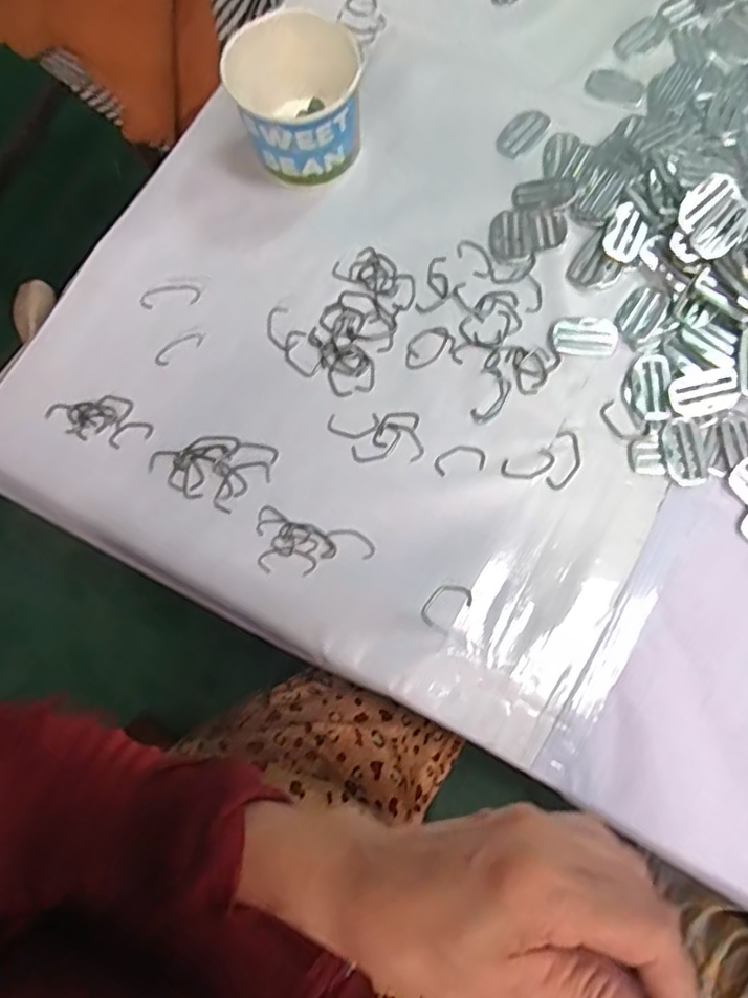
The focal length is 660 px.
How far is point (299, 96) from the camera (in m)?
0.44
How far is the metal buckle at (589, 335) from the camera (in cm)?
46.3
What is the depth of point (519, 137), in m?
0.51
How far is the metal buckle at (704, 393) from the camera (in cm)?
44.2
